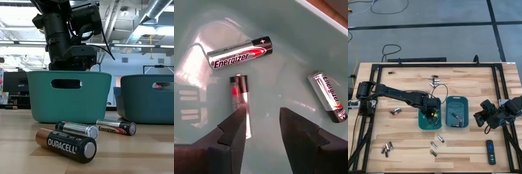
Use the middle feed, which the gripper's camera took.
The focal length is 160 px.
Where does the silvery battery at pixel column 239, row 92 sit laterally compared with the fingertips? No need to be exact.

Left by 0.02 meters.

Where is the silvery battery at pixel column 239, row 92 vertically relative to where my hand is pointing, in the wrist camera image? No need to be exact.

Up by 0.01 meters.

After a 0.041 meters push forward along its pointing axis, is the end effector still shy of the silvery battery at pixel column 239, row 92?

No.

